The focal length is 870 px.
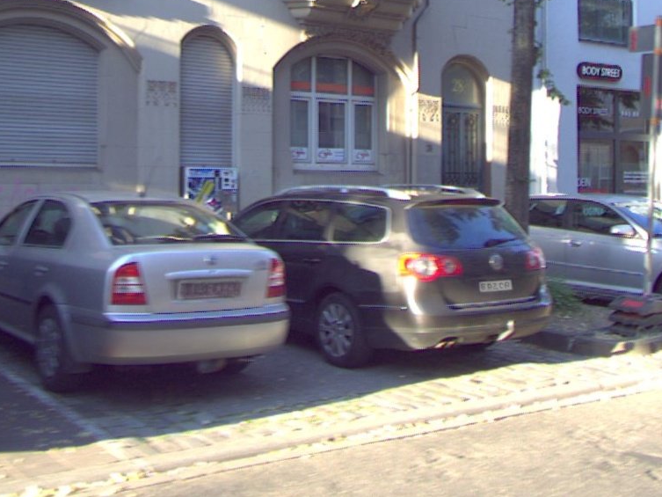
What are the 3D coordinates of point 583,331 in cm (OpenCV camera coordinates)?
(230, 71, 854)

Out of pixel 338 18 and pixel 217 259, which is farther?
pixel 338 18

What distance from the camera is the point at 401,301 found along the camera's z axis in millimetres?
6972

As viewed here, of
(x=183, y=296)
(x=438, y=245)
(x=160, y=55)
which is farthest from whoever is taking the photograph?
(x=160, y=55)

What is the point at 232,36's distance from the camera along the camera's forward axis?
43.9ft

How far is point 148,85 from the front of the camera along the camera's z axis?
1257 centimetres

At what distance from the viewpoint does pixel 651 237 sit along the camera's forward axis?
10.5 meters

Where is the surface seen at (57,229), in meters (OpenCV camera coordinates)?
(-2.26, -0.14, 6.95)

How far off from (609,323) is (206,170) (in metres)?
6.44

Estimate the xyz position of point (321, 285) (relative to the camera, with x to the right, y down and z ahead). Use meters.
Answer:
(-0.11, 0.31, 7.94)

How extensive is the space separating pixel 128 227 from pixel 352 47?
1005 cm

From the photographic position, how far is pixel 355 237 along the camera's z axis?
295 inches

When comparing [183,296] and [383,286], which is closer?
[183,296]

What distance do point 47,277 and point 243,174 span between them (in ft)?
24.9

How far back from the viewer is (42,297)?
6.39 meters

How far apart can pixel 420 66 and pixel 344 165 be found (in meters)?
2.34

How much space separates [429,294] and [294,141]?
833 centimetres

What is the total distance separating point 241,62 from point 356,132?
3.28m

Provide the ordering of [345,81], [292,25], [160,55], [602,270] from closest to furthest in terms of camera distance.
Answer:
[602,270], [160,55], [292,25], [345,81]

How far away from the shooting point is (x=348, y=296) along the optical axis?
24.7 feet

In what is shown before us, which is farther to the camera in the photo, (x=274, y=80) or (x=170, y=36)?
(x=274, y=80)

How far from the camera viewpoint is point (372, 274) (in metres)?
7.03

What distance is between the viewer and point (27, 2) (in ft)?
37.6
